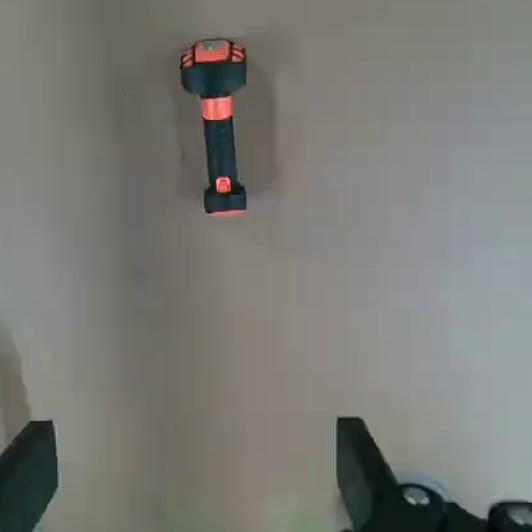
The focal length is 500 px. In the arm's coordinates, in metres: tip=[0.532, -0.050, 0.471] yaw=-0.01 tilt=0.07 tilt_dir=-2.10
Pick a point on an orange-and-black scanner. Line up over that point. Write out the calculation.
Orange-and-black scanner: pixel (213, 65)
Spot straight below the gripper: (234, 228)
Gap right in the picture ≈ -0.018 m
Gap up in the picture ≈ 0.177 m
Picture right, in the arm's axes = (cos(yaw), sin(yaw)) = (cos(-0.01), sin(-0.01)) = (1.000, -0.010)
Picture up, in the arm's axes = (-sin(yaw), cos(yaw)) = (0.010, 1.000)
Move = gap right × picture right + gap up × picture up = -0.018 × (1.000, -0.010) + 0.177 × (0.010, 1.000) = (-0.016, 0.177) m
Goal = tip + move = (0.532, -0.050) + (-0.016, 0.177) = (0.516, 0.127) m
Distance to move = √((-0.016)² + 0.177²) = 0.178 m
Lined up already (within 0.02 m)? 0.178 ≥ 0.02, so no
